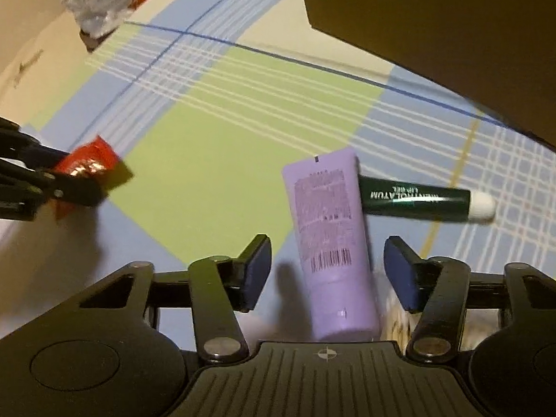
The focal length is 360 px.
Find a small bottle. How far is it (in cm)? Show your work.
Location: (323, 186)
Opposite edges: (299, 255), (367, 242)
Size in pixels = √((367 − 299)² + (255 − 242)²) = 69 px
True size ≈ 3.2 cm
Distance = focal length × true size ÷ size in pixels = 360 × 3.2 ÷ 69 = 16.7 cm
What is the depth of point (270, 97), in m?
0.251
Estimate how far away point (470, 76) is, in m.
0.206
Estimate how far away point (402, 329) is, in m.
0.137
